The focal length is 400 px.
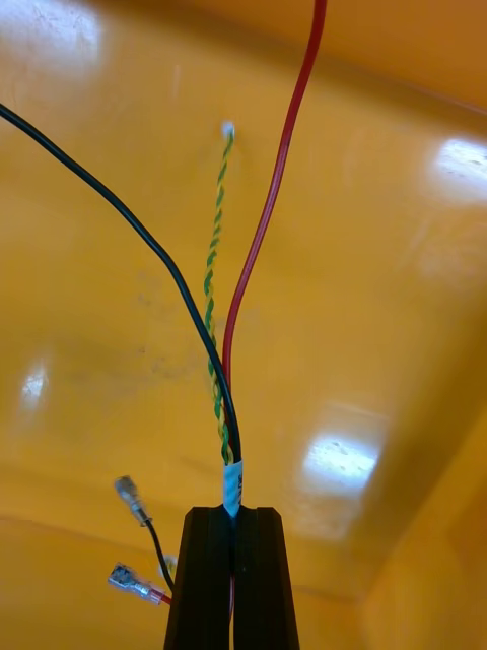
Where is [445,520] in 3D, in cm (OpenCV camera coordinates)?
(11.0, 10.2, 20.6)

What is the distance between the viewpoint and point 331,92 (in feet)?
0.47

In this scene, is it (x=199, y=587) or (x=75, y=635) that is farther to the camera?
(x=75, y=635)

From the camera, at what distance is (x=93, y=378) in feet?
0.63

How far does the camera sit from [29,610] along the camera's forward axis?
0.670ft

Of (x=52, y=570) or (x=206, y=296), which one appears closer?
(x=206, y=296)

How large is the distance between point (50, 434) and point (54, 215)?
11.2cm

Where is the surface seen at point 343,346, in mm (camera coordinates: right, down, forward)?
(49, 10, 183)

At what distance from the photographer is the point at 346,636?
0.769ft

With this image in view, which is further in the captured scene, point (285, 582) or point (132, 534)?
point (132, 534)

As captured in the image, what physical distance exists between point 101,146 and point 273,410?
13.8 centimetres

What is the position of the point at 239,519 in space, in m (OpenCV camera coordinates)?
(0.001, 0.048, 0.098)

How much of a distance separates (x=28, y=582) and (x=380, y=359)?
0.22 meters

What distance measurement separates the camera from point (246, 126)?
149 millimetres

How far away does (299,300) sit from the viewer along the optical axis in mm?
175

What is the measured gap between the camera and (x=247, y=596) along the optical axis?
0.257ft

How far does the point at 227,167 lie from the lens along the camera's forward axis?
0.15 m

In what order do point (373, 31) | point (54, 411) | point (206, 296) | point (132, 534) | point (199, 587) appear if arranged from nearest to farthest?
point (199, 587) → point (373, 31) → point (206, 296) → point (54, 411) → point (132, 534)

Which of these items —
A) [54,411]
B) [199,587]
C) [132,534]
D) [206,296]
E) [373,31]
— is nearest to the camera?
[199,587]

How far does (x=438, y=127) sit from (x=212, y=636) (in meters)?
0.17

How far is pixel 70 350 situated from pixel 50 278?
0.115ft

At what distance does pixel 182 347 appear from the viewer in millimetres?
185

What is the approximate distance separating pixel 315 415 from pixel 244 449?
0.04 metres
